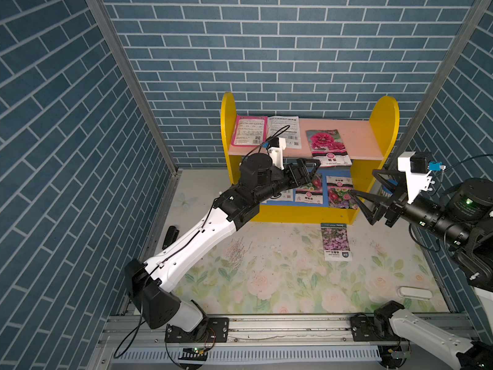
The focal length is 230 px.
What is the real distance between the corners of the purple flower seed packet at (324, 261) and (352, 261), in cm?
10.9
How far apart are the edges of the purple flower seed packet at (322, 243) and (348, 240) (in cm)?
11.0
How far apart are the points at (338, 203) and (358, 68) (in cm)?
52.6
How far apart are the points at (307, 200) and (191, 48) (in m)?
0.711
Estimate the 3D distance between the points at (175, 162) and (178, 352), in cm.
87.7
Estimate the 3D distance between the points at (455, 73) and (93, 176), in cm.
130.0
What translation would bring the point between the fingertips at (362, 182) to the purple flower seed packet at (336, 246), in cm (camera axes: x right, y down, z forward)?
6.2, 25.5, 43.2
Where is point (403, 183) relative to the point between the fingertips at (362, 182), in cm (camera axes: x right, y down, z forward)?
8.4, 0.4, -1.5
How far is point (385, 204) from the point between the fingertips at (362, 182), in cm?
10.6
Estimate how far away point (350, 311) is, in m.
0.798
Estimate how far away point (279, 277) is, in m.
0.866
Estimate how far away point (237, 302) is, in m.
0.814
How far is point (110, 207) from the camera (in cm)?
78.0
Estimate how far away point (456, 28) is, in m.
0.772
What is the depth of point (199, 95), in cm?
94.7
